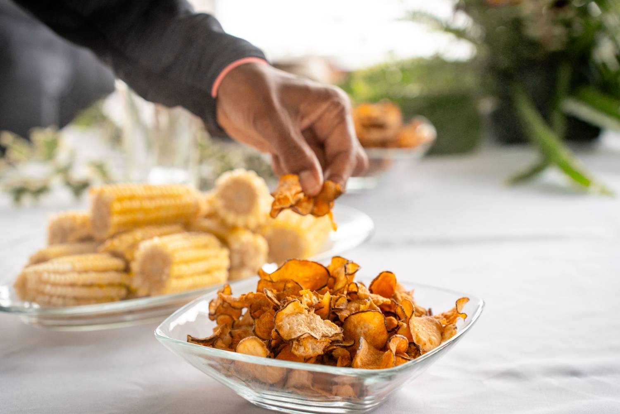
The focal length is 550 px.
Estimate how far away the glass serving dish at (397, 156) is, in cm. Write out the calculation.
Opposite edges: (345, 189), (436, 131)
Physical size ≈ 26.9 cm
Size in the image = √((436 - 345)² + (189 - 131)²) = 108 px
Depth = focal length · physical size / size in the image = 550 · 26.9 / 108 = 137.0 cm
